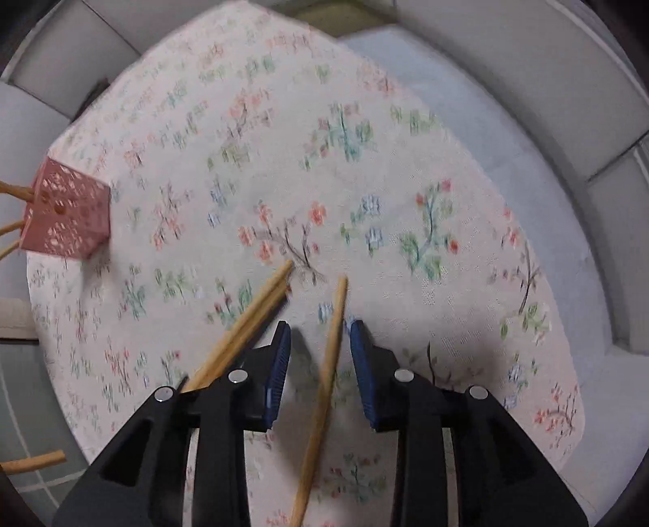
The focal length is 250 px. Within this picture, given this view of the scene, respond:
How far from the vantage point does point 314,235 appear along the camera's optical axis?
13.4 centimetres

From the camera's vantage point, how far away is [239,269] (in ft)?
0.46

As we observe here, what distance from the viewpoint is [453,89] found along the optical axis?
1.467 feet

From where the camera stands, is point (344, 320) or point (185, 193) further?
point (185, 193)

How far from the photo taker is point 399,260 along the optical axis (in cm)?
12.3

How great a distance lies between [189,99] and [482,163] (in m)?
0.54

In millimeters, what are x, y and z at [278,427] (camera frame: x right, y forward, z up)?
(-24, 123, -91)

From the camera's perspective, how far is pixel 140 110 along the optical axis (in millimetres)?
204

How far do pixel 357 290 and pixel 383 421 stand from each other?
0.230 ft

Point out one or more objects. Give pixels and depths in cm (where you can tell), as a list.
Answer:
- single chopstick (325, 381): 12.2 cm
- grey floor (467, 101): 43.7 cm
- pink holder (67, 215)

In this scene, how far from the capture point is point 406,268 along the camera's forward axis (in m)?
0.12

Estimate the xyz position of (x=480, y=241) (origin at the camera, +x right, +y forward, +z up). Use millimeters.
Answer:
(86, 114, 15)

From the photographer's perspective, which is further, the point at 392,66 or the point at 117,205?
the point at 392,66

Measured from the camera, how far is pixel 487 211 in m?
0.12

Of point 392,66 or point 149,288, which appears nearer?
point 149,288

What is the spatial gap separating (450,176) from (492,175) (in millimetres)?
435

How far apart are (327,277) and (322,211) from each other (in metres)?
0.04

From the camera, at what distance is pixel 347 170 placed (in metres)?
0.14
